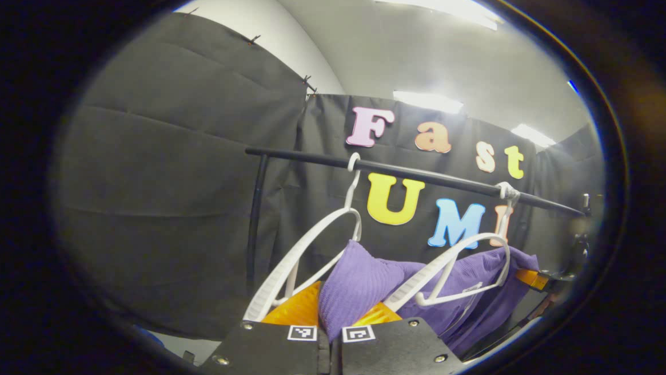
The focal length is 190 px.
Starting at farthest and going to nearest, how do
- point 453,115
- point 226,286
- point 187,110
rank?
point 453,115 > point 226,286 > point 187,110

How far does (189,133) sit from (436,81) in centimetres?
305.9

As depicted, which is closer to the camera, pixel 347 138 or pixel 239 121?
pixel 239 121

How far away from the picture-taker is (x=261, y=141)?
0.946 metres

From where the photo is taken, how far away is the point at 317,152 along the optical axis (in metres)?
1.132

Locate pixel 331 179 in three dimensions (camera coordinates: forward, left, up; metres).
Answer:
(1.078, 0.010, 0.054)

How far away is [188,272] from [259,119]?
39.42 inches

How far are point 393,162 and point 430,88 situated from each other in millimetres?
2374

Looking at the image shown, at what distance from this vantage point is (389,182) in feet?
3.375

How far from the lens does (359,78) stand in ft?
8.864

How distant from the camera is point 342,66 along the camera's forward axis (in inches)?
96.71

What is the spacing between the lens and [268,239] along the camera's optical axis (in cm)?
97.6

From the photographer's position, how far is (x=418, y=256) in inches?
34.77

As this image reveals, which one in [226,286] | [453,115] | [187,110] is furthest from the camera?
[453,115]

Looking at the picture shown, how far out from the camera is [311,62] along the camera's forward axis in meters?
1.903

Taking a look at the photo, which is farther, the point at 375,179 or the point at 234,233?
the point at 375,179

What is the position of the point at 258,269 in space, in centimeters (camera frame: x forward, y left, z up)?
(91.5, 43.5, -55.6)

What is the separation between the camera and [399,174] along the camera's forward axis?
0.270 metres

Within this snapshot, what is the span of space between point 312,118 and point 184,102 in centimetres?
87.0

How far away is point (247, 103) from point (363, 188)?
0.856m

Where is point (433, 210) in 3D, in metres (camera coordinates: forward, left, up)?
(0.919, -0.574, -0.150)

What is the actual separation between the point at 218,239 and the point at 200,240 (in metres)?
0.097

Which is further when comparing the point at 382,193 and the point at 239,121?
the point at 382,193
